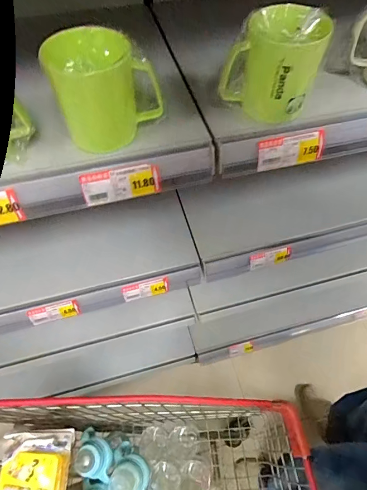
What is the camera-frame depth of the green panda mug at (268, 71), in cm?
36.7
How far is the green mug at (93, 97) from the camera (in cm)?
34.2
